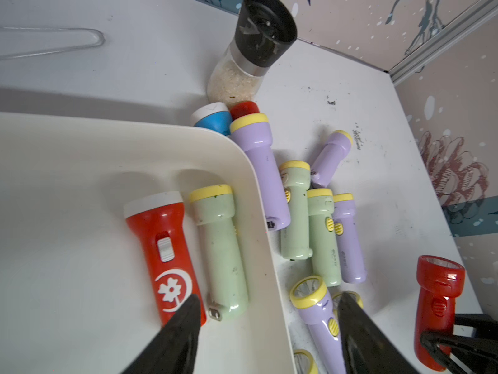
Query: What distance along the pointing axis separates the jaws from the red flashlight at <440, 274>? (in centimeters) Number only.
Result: 10.8
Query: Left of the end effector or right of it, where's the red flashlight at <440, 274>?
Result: right
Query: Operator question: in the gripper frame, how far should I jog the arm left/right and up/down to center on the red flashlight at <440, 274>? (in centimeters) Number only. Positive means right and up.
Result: [19.9, -10.9]
